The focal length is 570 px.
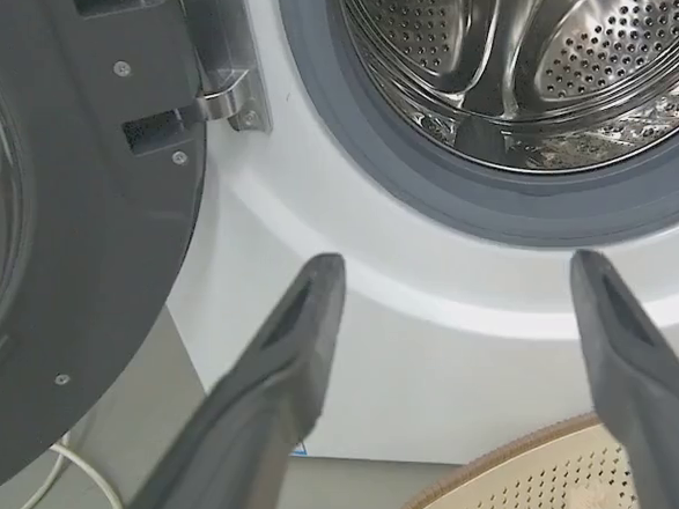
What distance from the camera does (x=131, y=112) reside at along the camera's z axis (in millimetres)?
319

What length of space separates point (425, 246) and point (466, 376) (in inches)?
5.27

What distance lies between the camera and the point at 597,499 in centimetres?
42.2

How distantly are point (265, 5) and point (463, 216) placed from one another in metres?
0.19

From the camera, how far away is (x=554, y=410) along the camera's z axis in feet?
1.61

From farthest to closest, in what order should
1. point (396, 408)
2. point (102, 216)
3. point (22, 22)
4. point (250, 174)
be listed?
point (396, 408)
point (250, 174)
point (102, 216)
point (22, 22)

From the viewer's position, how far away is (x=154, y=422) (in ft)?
2.39

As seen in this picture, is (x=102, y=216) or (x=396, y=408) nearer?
(x=102, y=216)

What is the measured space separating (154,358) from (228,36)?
21.68 inches

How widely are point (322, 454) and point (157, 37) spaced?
451 mm

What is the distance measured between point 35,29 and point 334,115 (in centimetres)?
16.0

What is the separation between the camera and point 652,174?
0.39 meters

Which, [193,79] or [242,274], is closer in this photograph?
[193,79]

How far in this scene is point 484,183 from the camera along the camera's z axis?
1.446 ft

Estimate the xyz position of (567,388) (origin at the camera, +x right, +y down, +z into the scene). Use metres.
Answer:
(0.194, 0.119, 0.468)

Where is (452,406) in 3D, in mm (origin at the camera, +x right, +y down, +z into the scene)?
(102, 142, 519)

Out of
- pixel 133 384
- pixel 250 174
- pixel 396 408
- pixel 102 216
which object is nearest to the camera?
pixel 102 216

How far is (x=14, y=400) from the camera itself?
0.37 m

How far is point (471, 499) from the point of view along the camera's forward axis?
1.503ft

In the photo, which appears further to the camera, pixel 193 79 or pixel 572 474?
pixel 572 474

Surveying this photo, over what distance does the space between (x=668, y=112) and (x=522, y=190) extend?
14.0cm

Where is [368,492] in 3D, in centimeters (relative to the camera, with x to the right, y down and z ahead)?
(3.0, 25.1, 61.2)

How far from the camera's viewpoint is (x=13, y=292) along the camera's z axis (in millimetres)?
336
